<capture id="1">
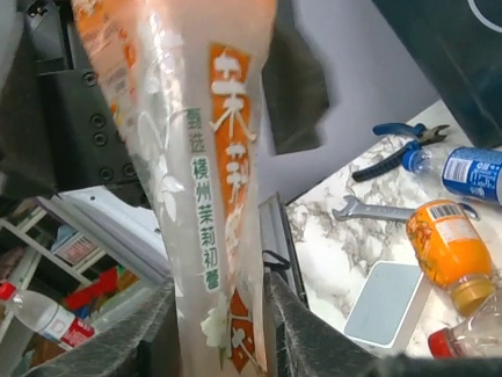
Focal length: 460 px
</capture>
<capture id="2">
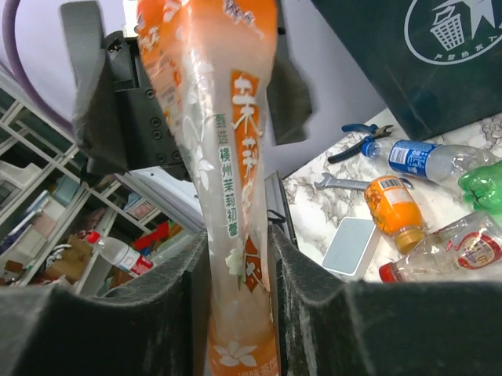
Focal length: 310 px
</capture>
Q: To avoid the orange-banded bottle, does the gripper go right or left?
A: left
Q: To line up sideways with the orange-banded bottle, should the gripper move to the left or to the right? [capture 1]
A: right
